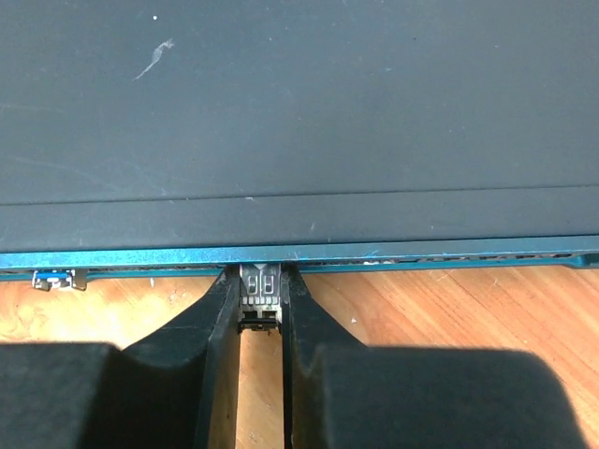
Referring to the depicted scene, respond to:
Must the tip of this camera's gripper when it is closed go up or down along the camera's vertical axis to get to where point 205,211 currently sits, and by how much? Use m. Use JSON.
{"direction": "up", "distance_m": 0.023}

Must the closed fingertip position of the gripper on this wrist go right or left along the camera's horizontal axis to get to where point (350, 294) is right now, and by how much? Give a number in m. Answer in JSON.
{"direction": "right", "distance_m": 0.033}

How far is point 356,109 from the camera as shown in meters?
0.137

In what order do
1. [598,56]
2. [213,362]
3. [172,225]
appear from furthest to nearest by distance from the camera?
[598,56], [172,225], [213,362]

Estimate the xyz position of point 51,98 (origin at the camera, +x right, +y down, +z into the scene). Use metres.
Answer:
(-0.087, -0.044, 0.135)

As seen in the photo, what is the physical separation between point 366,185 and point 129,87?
88mm

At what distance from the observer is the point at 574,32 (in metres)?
0.148

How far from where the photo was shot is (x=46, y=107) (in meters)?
0.134

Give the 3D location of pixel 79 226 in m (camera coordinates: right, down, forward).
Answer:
(-0.070, 0.001, 0.123)

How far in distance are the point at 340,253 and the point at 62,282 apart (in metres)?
0.091

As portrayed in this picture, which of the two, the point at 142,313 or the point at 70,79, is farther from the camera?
the point at 142,313

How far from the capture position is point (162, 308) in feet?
0.521

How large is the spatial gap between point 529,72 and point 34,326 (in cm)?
20.9

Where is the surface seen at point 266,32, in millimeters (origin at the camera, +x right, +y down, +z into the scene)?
(-12, -70, 144)

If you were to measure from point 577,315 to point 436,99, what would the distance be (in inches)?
4.06

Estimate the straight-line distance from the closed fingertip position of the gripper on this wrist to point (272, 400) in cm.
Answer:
4.8

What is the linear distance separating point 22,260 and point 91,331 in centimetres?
4.7

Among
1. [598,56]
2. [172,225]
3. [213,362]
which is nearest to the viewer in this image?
[213,362]

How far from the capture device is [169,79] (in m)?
0.138

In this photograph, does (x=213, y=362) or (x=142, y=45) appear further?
(x=142, y=45)

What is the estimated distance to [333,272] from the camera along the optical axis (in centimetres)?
16.4

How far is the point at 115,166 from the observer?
129 mm

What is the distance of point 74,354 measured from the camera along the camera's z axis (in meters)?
0.033

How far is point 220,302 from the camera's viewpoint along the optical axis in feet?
0.341

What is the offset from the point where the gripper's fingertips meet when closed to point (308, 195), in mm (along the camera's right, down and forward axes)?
(16, -28, -21)

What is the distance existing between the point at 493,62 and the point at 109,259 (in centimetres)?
14.6
